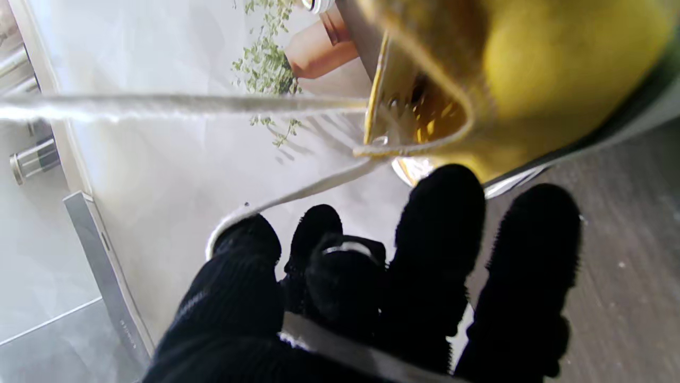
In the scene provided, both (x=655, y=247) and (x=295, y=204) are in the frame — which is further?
(x=295, y=204)

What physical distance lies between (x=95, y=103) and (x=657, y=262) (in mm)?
722

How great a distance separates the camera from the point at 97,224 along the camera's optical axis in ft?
1.789

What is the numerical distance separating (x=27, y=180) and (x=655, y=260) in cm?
84.1

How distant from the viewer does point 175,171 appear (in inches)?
20.42

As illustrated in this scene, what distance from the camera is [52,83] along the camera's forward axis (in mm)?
537

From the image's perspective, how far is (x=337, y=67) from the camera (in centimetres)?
46.1

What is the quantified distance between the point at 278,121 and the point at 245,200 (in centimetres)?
14.7

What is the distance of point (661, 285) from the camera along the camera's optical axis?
0.284 feet

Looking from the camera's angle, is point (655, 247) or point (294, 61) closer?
point (655, 247)

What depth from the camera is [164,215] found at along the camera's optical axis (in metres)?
0.526

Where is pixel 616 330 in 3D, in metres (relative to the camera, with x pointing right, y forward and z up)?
(0.118, 0.117, -0.050)

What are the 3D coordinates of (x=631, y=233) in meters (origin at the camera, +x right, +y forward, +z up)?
(0.095, 0.090, -0.008)

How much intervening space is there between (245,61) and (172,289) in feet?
1.391

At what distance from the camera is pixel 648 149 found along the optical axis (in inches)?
2.91

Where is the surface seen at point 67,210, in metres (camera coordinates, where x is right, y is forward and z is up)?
(-0.504, 0.552, -0.007)

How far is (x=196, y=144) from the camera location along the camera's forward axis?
510mm

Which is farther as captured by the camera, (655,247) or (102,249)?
(102,249)

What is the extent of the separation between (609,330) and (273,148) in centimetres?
45.0

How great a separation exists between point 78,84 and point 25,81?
4.78 inches

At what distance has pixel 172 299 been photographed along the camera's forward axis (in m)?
0.534
